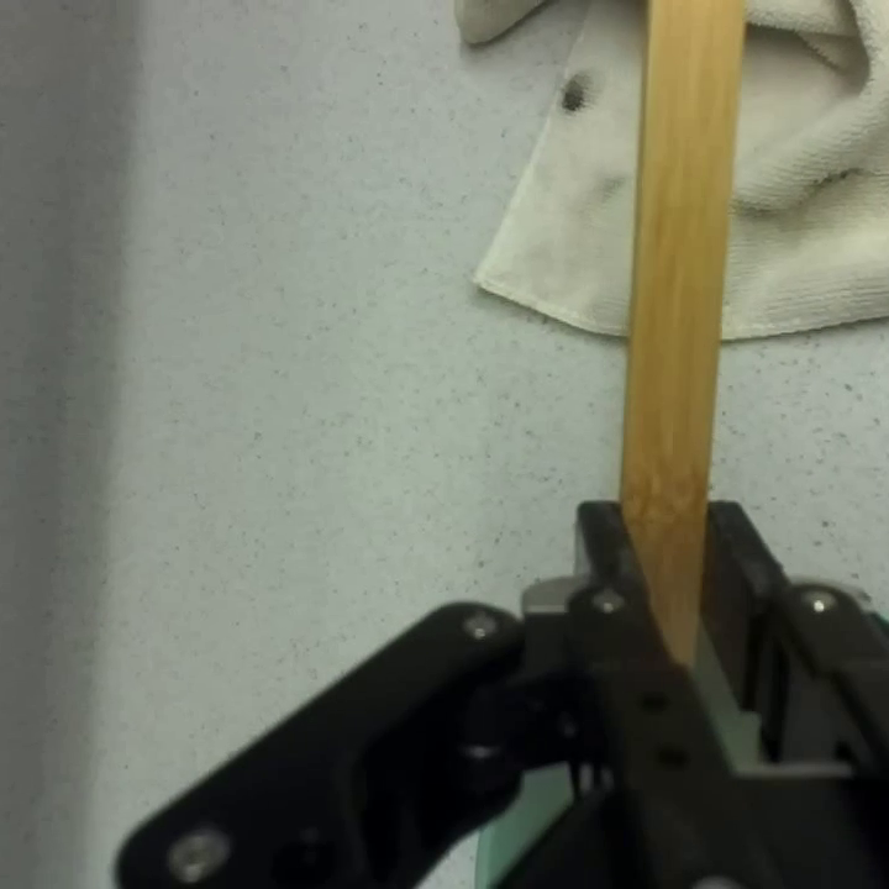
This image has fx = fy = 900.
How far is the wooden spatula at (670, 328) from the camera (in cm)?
15.0
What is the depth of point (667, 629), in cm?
16.6
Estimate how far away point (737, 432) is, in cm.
30.4
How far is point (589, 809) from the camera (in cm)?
9.1
